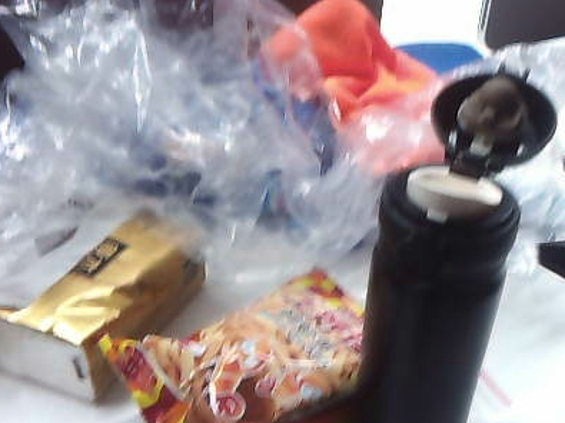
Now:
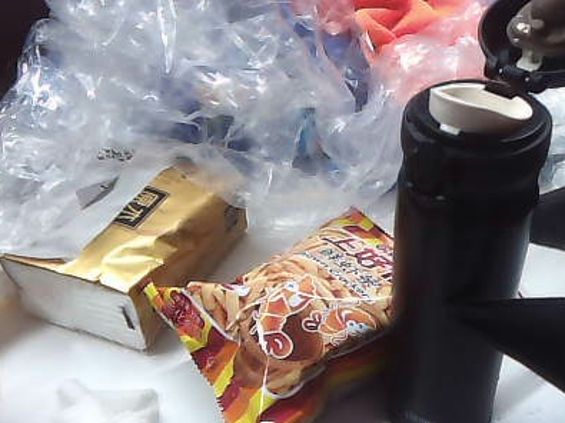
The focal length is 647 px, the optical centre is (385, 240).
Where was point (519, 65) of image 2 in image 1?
[473, 147]
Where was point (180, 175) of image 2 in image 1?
[143, 227]
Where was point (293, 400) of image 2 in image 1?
out of view
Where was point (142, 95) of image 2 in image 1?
[111, 149]
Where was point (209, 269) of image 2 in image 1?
[164, 321]
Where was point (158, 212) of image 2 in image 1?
[116, 263]
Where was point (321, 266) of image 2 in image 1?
[279, 328]
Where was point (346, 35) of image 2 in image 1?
[315, 101]
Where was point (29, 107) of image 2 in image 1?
out of view
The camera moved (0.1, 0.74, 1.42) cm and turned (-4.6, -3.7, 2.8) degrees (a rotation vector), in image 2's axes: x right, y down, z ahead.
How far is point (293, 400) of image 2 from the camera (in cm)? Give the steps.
In image 1: out of view, so can't triangulate
Depth ≈ 34.0 cm
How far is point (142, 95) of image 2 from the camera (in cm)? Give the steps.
In image 1: (111, 149)
Lens distortion: small
Without the rotation = (111, 149) rotated by (4.6, 3.7, -2.8) degrees = (150, 111)
Disparity in y = 111 - 95 = 16 px
Pixels from centre = 111 - 240 = -129 px
Depth = (focal length * move down - pixels from centre * move ahead) / disparity = (647 * 0.74 - (-129) * 1.42) / 16 = (478.78 - (-183.18)) / 16 = 661.96 / 16 = 41.4 cm
